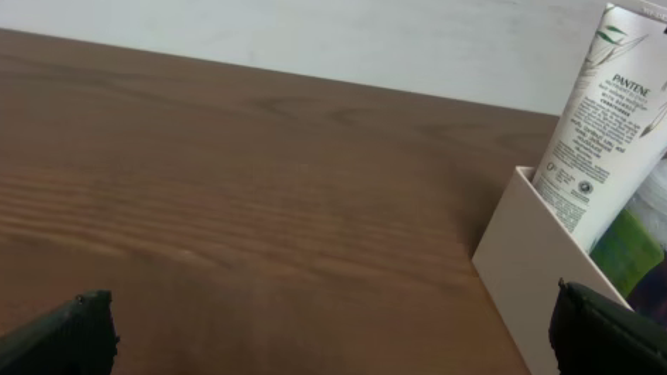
How far to the side of the end effector does the white tube near column 664, row 55 lie (inches)? Count left as positive.
Answer:
-7.0
Estimate how much forward motion is left before the fingertips come level with the white tube near column 664, row 55. [inches]
Answer:
6.4
vertical offset of the white tube near column 664, row 55 from the tool axis in the end effector's frame (inches)? Use signs: + is down.
Answer:
-0.4
How far forward along the gripper's axis does the green label near column 626, row 254 sit relative to the gripper's fingertips (inches)?
Answer:
5.9
Where's the green label near column 626, row 254 relative to the claw, left or right?
Answer:
right
